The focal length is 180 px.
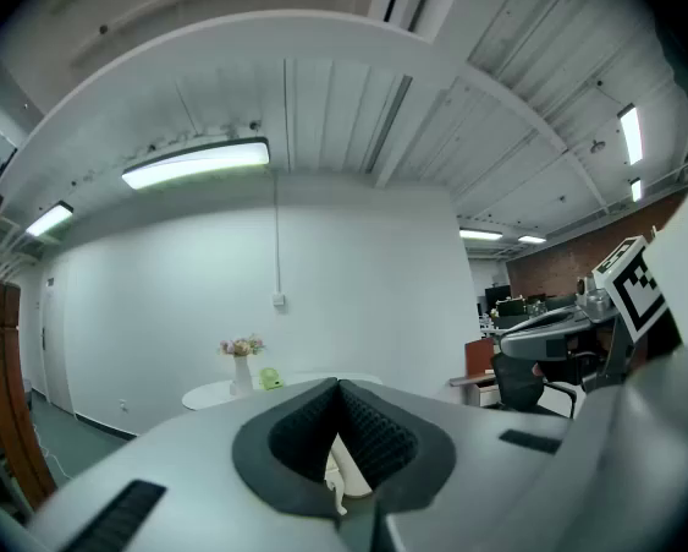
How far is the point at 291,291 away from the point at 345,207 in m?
0.94

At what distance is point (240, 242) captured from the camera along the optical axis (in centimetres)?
143.5

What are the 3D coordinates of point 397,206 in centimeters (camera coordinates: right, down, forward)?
(56.3, -73.3, 185.3)

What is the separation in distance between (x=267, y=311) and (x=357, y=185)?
150.0 centimetres

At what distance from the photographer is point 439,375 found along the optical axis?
4.902 feet

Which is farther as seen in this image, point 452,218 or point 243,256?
point 452,218

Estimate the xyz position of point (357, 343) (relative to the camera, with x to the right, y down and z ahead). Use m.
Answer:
(0.112, 0.542, 1.422)

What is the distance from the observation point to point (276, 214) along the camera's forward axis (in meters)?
1.56

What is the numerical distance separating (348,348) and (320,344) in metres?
0.23

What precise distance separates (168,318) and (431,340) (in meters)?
2.34

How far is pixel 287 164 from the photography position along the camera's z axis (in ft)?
5.30

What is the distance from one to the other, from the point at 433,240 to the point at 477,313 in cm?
93.3

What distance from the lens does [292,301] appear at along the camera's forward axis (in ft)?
4.61

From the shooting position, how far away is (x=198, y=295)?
125.5 cm

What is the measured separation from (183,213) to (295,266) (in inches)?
49.32

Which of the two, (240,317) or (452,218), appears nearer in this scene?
(240,317)

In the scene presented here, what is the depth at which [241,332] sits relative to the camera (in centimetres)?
126.5

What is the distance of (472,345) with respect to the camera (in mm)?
1608

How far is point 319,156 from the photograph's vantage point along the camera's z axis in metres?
1.59

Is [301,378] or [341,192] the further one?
[341,192]

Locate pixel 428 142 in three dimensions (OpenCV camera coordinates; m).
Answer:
(0.827, -1.310, 1.524)
